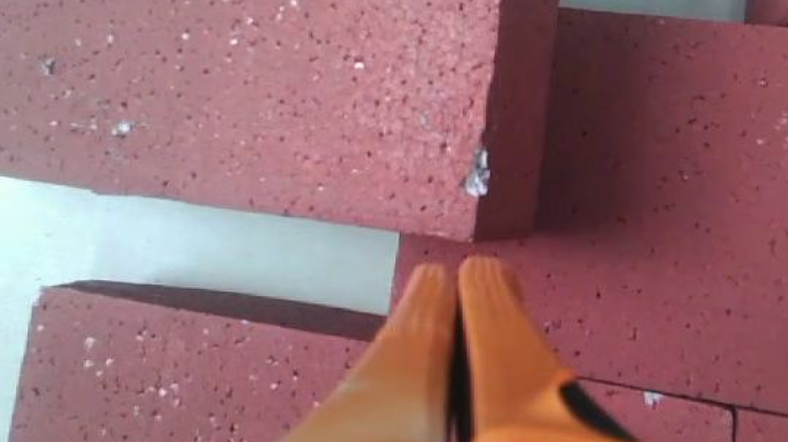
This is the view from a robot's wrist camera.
Measure the gap from the fingertips to the flat brick @ (728, 200).

roughly 0.139 m

